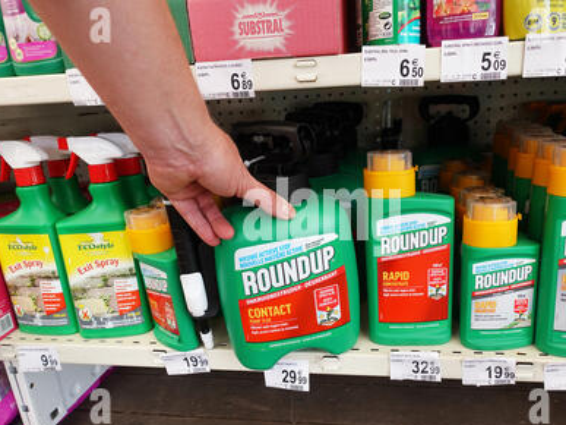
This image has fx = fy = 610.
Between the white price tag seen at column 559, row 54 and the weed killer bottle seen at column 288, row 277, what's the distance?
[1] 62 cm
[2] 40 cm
[2]
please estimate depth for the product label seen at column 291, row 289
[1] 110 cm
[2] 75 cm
[2]
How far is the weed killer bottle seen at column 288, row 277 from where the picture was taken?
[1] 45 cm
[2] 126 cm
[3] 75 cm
[3]
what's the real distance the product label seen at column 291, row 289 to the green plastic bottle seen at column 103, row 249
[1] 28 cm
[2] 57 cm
[1]
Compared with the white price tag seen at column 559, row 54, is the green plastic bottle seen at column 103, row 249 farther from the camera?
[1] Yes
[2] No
[1]
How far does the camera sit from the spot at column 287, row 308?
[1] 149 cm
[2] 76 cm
[2]
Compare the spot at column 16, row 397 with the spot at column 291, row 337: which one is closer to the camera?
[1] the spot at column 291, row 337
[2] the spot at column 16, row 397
[1]
